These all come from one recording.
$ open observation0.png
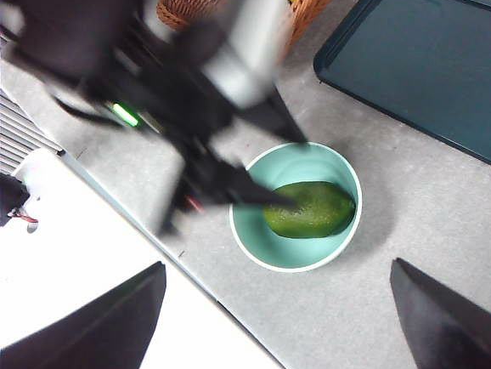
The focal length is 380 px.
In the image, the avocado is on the right.
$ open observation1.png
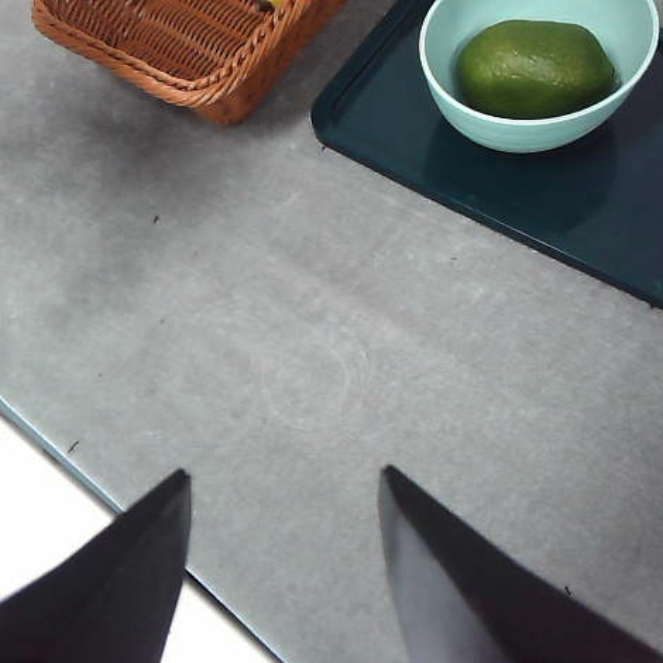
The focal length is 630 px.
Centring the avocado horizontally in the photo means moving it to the left.
